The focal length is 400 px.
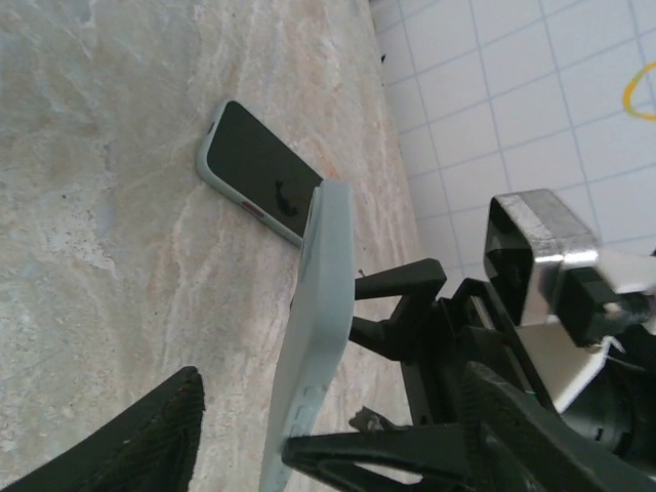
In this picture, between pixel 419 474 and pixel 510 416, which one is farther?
pixel 419 474

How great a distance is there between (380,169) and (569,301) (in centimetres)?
37.3

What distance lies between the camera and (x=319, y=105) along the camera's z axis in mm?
409

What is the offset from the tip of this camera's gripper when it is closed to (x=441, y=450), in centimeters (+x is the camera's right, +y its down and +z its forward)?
(3.7, 3.6, 4.0)

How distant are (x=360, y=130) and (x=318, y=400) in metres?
0.394

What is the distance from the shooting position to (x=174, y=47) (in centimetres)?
27.7

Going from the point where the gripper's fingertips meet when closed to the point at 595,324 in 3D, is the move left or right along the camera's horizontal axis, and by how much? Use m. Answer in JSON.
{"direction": "right", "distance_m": 0.087}

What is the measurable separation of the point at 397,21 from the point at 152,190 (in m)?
0.521

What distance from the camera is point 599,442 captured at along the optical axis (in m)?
0.176

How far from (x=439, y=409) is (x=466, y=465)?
0.066m

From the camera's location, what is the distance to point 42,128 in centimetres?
20.2

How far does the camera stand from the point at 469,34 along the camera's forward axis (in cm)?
54.7

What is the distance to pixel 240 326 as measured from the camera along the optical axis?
0.279m

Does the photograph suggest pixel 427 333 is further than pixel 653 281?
Yes

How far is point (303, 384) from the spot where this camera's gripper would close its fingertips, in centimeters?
2.4

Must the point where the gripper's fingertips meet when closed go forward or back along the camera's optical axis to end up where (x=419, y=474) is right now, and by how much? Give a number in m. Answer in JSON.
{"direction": "forward", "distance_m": 0.038}

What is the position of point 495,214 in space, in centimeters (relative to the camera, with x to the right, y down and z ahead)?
(7.0, -1.4, 16.7)

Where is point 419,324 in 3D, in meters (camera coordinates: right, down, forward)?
(0.052, 0.042, 0.223)

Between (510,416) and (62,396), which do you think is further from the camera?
(62,396)

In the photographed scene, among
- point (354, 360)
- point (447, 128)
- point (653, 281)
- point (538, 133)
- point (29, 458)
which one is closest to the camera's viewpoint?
point (653, 281)

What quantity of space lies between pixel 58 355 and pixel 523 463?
0.666 feet

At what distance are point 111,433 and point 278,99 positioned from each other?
33.6cm

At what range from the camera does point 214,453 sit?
24.5 centimetres

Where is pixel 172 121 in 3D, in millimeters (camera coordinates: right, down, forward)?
(-102, -84, 265)

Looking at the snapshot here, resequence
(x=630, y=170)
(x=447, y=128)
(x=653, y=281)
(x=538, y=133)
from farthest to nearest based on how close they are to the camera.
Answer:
(x=447, y=128) → (x=538, y=133) → (x=630, y=170) → (x=653, y=281)

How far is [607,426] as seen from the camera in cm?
17.6

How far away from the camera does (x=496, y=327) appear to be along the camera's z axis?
7.64 inches
